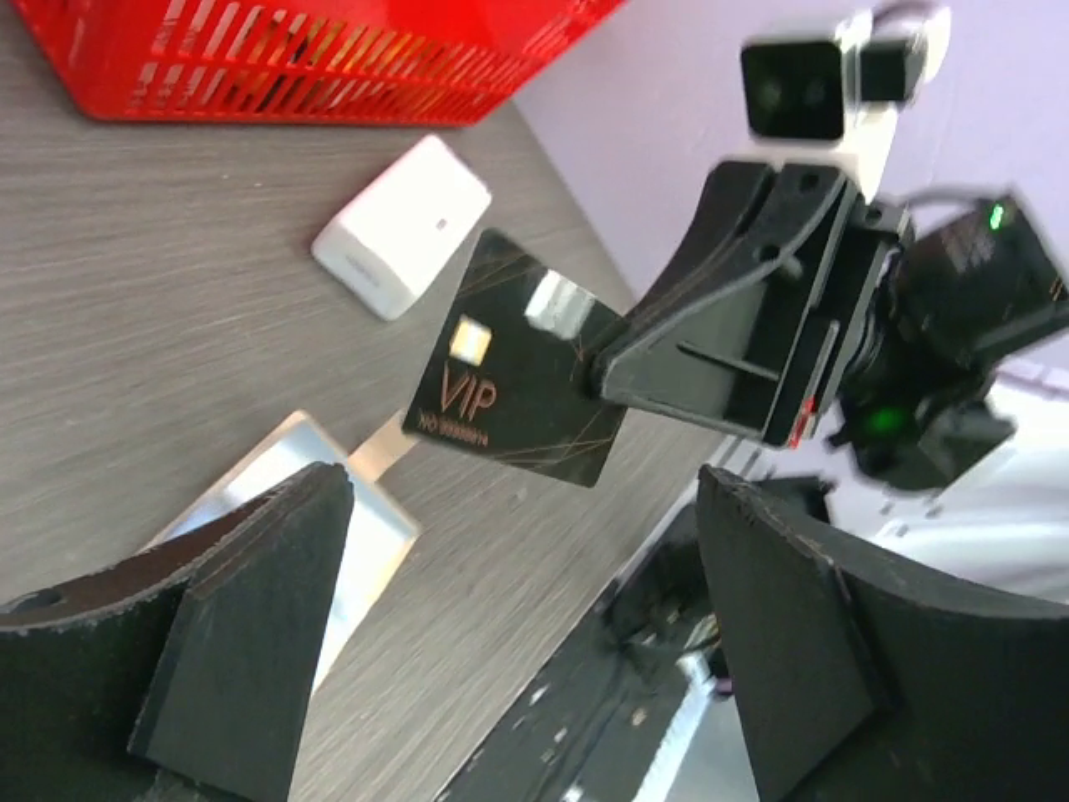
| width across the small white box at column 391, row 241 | 7.0 cm. |
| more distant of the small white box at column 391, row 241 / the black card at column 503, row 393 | The small white box. |
